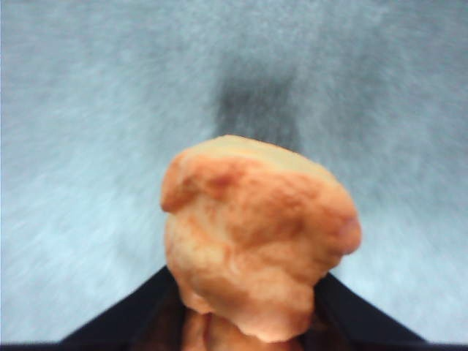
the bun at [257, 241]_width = 46 mm.
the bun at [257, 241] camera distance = 77 mm.
